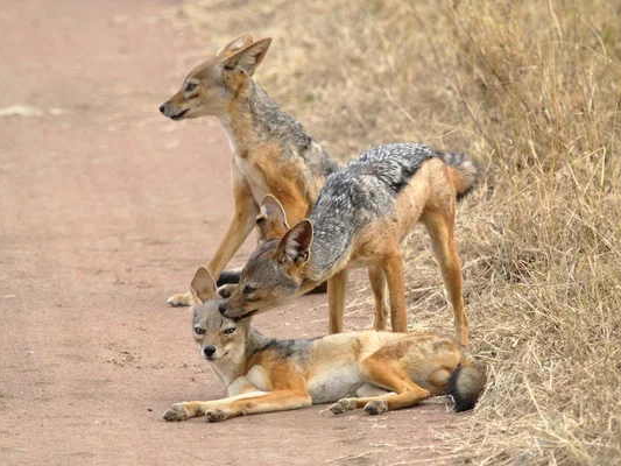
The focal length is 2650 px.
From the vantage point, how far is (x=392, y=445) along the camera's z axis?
13.1m

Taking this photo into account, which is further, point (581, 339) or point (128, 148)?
point (128, 148)

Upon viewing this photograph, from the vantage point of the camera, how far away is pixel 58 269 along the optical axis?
2108 cm

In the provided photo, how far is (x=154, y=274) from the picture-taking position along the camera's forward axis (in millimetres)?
21218

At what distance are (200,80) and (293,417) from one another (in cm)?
655

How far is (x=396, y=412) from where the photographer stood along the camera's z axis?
14344mm

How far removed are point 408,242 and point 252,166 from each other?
1.64 m

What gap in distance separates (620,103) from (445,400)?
26.0ft

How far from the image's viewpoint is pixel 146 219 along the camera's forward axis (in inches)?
952

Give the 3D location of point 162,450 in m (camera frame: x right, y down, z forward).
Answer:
(-0.74, 1.09, 13.26)

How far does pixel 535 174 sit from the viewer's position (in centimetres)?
1833

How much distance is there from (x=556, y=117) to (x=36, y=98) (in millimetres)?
15941

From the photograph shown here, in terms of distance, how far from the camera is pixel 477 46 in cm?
2267

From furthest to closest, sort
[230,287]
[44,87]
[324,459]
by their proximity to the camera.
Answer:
[44,87] → [230,287] → [324,459]

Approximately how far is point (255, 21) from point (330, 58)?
6865 millimetres

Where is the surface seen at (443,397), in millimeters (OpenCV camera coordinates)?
(744, 924, 14852)

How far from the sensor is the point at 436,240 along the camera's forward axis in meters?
17.0

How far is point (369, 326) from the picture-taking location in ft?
59.6

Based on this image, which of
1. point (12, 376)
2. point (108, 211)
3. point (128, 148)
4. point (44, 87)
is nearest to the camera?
point (12, 376)

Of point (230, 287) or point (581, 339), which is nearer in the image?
point (581, 339)

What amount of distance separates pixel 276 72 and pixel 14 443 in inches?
751

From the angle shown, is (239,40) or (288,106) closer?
(239,40)

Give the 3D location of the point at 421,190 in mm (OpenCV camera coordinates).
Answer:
(697, -268, 16688)
